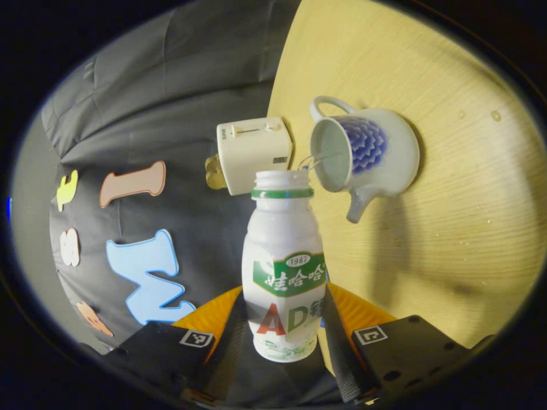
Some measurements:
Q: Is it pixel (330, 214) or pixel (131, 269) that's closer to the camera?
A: Pixel (330, 214)
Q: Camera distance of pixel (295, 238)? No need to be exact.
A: 0.09 meters
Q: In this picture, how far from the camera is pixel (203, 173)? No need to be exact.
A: 0.60 meters
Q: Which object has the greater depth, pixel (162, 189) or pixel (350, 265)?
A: Pixel (162, 189)
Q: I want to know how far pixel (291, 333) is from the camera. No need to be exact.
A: 0.10 meters
